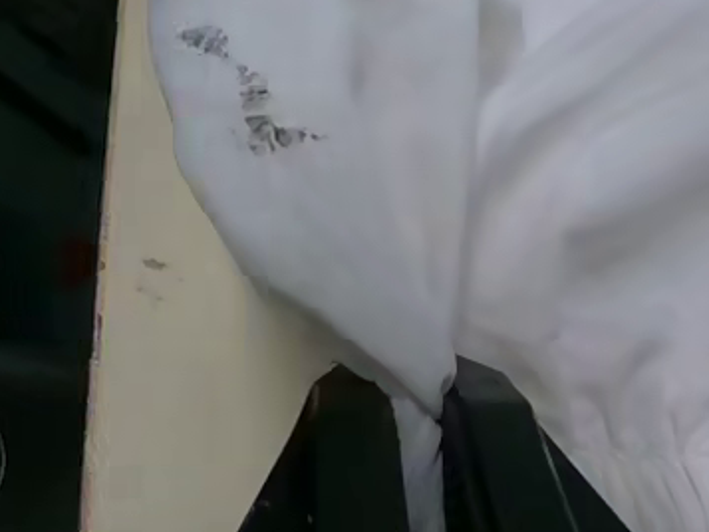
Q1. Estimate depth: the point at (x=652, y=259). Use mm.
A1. Approximately 107 mm.

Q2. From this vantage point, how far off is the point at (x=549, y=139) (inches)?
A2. 4.1 in from the camera.

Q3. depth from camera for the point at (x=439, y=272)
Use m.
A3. Roughly 0.085 m.

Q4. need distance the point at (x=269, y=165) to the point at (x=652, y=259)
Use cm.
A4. About 5.6 cm apart.

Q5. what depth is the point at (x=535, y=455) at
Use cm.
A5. Roughly 7.2 cm from the viewpoint.

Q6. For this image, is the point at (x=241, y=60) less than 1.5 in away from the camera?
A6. no

